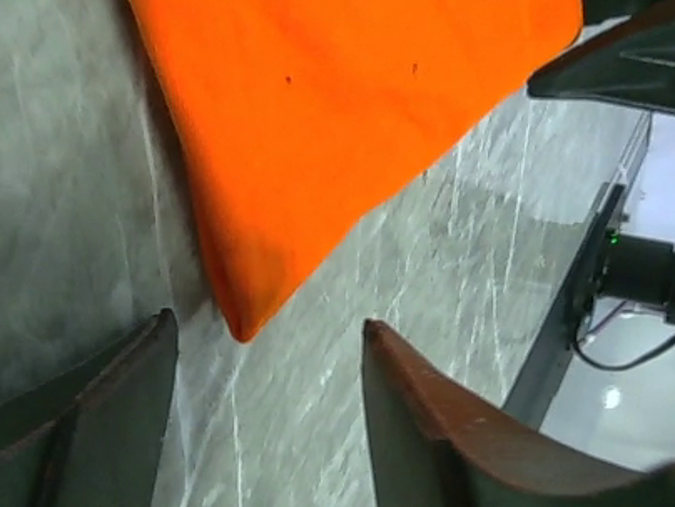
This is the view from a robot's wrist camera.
1. Looking at this frame, how far are the fingertips from the orange cloth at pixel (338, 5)?
3.1 in
